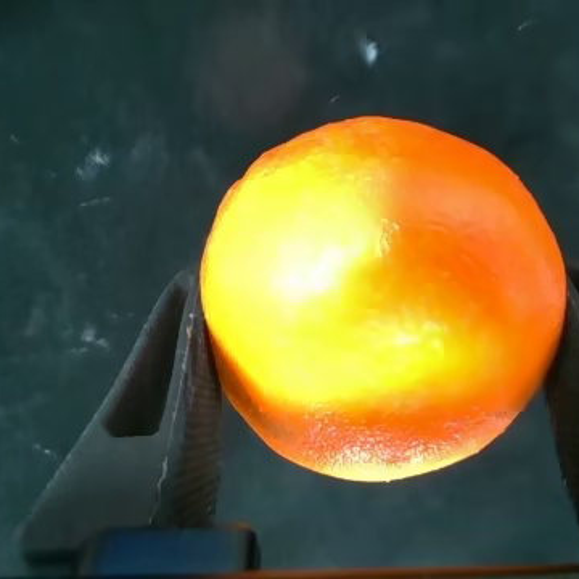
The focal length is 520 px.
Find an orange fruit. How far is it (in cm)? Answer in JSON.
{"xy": [385, 272], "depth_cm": 8.2}
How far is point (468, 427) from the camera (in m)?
0.093
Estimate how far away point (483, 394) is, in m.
0.090
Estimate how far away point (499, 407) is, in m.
0.093
